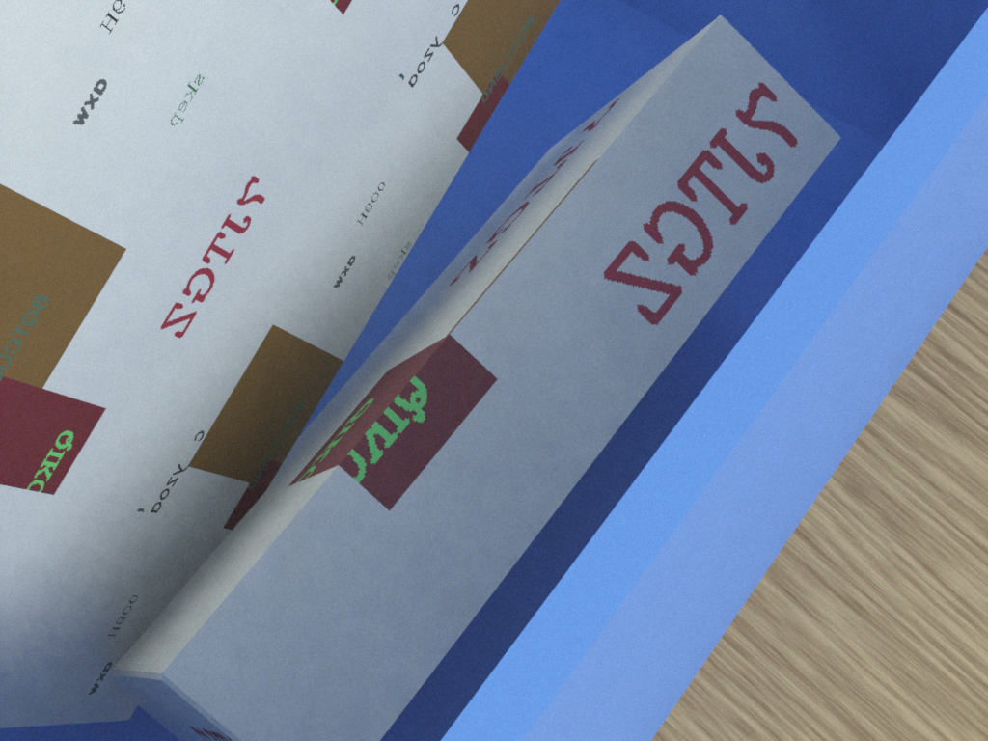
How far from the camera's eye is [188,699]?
0.24 m

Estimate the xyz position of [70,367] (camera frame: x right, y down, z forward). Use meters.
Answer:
(-0.068, -0.001, 0.237)

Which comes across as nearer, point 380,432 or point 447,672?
point 380,432

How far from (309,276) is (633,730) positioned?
10.7 centimetres

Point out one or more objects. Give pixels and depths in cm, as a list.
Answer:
- box (480, 409): 27.0 cm

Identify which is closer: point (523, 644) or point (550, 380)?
point (523, 644)

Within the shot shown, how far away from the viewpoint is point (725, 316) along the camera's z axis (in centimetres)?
38.0

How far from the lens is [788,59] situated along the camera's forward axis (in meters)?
0.40

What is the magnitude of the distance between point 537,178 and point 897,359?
9.4cm

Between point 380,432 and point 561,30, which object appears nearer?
point 380,432

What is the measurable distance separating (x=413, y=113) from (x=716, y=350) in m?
0.12

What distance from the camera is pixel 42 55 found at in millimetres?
197

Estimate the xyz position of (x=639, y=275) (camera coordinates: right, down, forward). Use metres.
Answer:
(0.028, -0.018, 0.287)

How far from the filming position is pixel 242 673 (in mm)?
246

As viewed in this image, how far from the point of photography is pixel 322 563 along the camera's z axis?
0.835 ft

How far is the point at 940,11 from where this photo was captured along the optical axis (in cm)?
35.7

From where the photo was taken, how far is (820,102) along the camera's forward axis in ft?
1.34

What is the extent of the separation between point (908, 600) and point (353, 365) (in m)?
0.15
